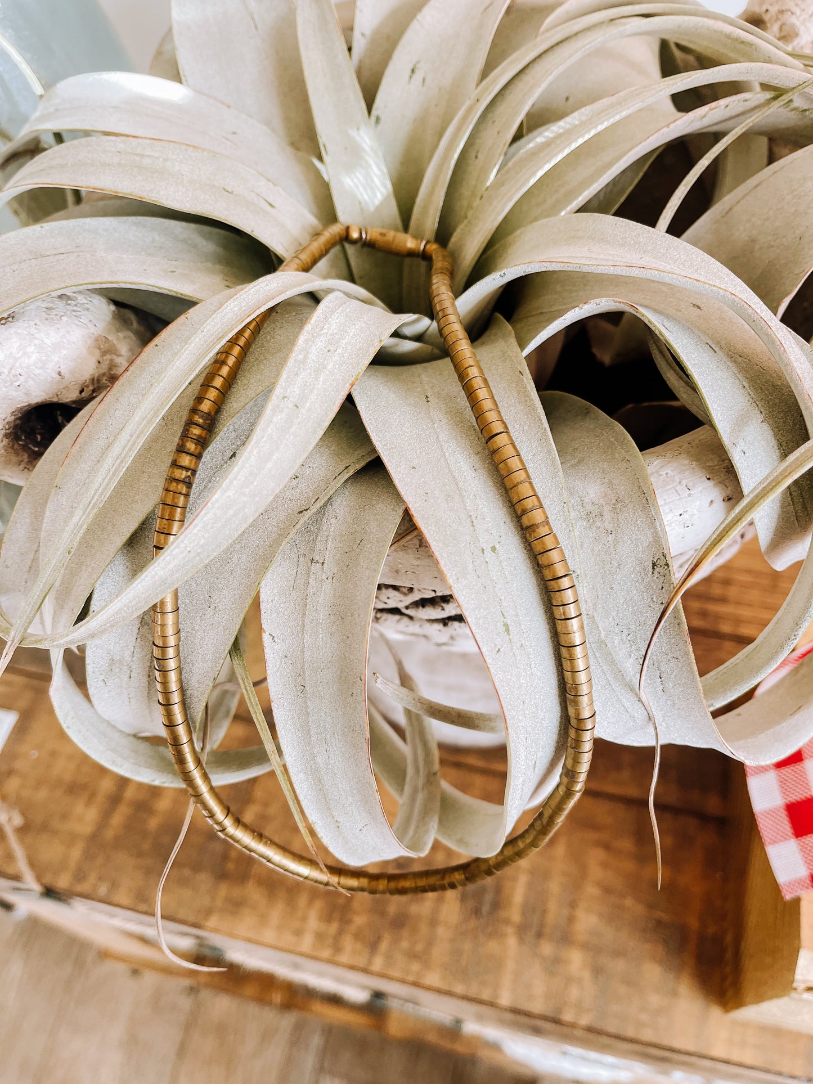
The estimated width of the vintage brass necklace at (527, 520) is 10.5 cm.
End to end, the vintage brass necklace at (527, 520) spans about 16.6 cm.
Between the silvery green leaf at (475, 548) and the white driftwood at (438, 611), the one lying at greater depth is the white driftwood.
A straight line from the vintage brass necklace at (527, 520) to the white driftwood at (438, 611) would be 7.9 cm long.
